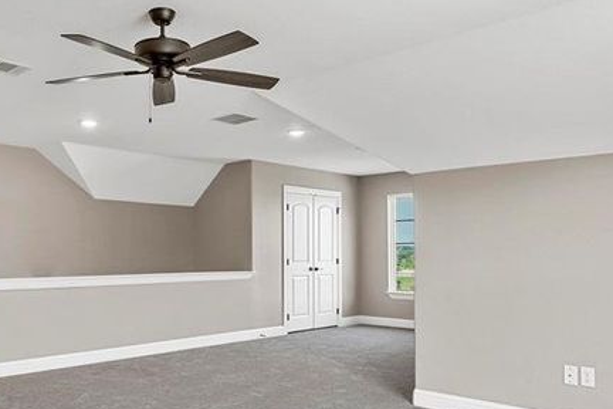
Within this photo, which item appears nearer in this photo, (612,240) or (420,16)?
(420,16)

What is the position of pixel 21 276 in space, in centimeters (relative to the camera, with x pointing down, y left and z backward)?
(86, 344, -636)

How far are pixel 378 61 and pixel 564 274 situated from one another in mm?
1893

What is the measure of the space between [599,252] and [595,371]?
2.52 feet

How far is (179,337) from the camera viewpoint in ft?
21.8

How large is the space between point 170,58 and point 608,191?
2.88m

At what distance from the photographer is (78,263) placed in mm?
6991

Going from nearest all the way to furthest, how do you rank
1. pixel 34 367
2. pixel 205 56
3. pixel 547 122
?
pixel 205 56
pixel 547 122
pixel 34 367

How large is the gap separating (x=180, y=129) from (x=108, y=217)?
228 cm

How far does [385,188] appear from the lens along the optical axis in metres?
9.48

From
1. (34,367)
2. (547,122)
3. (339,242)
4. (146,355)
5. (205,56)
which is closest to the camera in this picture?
(205,56)

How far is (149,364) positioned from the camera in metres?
5.73

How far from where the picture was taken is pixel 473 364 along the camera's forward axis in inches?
173

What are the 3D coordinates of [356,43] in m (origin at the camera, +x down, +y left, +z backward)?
(-0.93, -0.26, -3.52)

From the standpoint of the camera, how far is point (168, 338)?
6.52 metres

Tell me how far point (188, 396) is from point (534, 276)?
2768mm

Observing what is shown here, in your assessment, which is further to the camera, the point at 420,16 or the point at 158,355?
the point at 158,355

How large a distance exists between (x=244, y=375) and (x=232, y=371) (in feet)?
0.73

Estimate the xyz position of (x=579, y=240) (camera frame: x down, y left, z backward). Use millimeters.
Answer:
(261, -1751, -4091)

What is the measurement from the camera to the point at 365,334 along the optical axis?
8.27 metres

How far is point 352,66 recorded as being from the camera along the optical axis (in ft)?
12.8

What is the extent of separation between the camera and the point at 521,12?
3.14 metres

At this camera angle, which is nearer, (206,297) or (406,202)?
(206,297)
